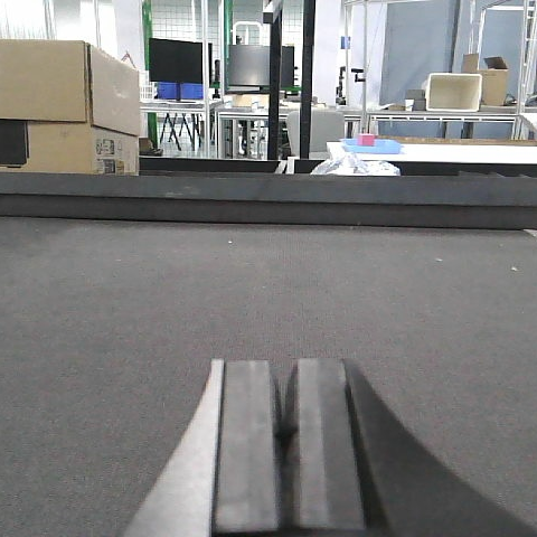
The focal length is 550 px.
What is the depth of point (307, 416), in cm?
9.4
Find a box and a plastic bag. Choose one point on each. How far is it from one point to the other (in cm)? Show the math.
Box: at (11, 105), depth: about 89.9 cm
Plastic bag: at (347, 165), depth: about 156.8 cm
Gap across the image: about 62.3 cm
Depth gap = 156.8 - 89.9 = 66.9 cm
Total distance = sqrt(gap across the image^2 + depth gap^2) = sqrt(62.3^2 + 66.9^2) = 91.4 cm
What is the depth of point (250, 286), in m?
0.645
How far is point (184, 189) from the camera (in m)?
0.901
